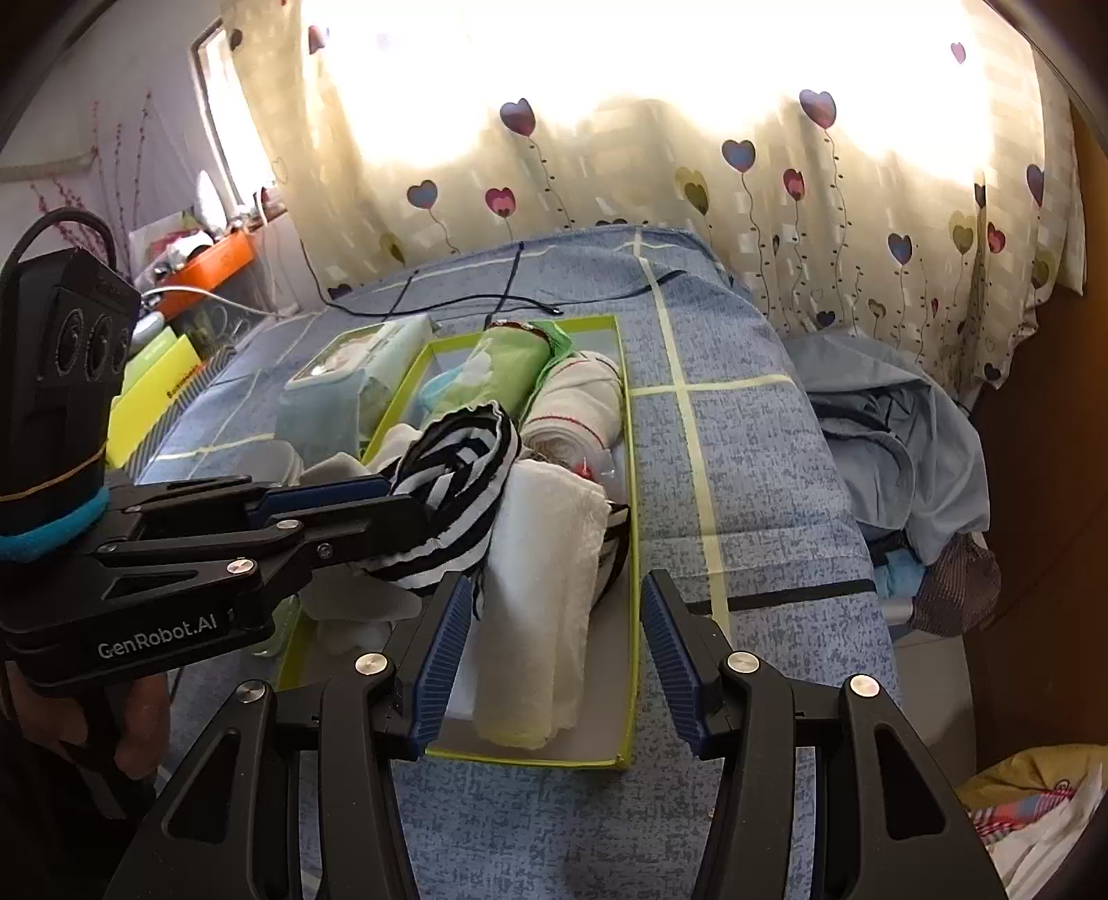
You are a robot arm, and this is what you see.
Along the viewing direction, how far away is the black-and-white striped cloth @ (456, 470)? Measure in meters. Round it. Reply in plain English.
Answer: The range from the camera to the black-and-white striped cloth @ (456, 470) is 0.15 meters.
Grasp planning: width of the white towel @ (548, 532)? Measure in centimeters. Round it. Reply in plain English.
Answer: The real-world width of the white towel @ (548, 532) is close to 4 centimeters.
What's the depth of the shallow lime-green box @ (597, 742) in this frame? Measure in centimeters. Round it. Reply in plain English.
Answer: The range from the camera to the shallow lime-green box @ (597, 742) is 14 centimeters.
